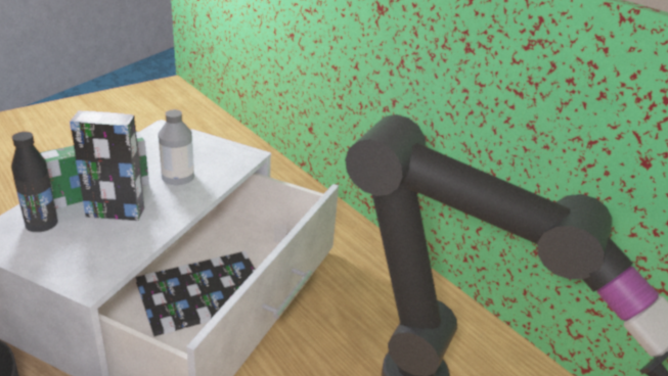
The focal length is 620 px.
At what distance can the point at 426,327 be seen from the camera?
0.92 meters

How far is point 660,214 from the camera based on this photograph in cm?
85.6

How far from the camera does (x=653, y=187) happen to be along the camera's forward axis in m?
0.85

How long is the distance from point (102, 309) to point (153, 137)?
377 millimetres

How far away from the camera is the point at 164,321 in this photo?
1042 millimetres

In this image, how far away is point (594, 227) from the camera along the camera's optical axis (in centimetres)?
80.3

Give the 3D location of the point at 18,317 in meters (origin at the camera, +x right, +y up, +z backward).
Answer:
(-0.495, -0.203, -0.953)

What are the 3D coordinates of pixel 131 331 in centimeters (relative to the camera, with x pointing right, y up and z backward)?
(-29.1, -20.6, -87.7)

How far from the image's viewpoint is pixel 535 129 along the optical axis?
3.191 ft

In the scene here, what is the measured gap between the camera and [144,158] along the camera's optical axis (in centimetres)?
108.9

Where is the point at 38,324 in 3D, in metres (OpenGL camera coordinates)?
(-0.456, -0.211, -0.936)

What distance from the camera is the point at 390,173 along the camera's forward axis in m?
0.80

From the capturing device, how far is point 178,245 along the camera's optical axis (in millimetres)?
1237

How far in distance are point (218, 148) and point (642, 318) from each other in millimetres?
811
